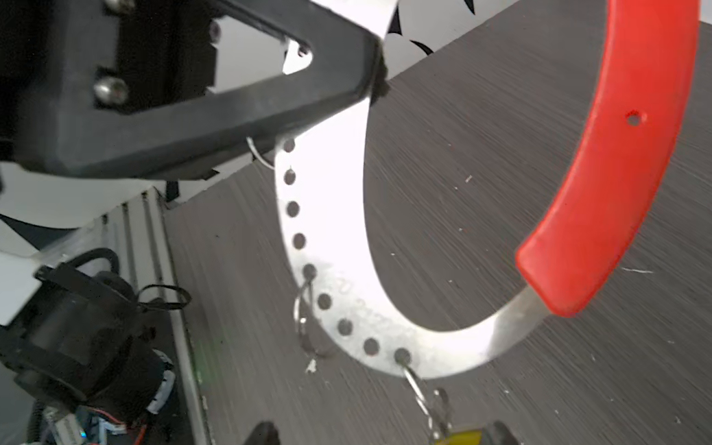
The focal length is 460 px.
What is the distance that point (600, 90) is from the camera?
0.313ft

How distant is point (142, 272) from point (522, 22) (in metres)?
0.62

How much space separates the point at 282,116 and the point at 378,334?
0.06 m

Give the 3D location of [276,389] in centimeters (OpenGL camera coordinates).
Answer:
(-6.9, -13.6, -42.6)

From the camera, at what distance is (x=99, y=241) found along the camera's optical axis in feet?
2.12

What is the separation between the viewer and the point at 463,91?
610mm

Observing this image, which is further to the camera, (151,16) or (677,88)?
(151,16)

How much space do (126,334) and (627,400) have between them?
1.253 feet

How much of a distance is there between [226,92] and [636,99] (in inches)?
3.71

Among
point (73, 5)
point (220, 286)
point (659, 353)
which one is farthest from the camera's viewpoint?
point (220, 286)

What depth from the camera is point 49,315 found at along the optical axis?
0.36m

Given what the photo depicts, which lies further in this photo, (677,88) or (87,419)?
(87,419)

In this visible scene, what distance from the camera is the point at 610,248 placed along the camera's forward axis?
95 mm

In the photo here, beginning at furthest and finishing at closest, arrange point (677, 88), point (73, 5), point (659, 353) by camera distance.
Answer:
point (659, 353), point (73, 5), point (677, 88)

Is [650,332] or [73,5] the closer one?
[73,5]

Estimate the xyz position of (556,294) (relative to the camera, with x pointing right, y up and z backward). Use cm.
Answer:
(4.3, -1.4, -9.8)

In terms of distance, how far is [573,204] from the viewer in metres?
0.10

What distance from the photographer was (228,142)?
0.12m

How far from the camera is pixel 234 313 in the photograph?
495mm

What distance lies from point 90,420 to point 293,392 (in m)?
0.17

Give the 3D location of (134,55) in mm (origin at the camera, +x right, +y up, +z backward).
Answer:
(-57, 41, -119)

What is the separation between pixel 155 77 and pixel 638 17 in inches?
4.68

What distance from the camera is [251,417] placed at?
1.371 ft
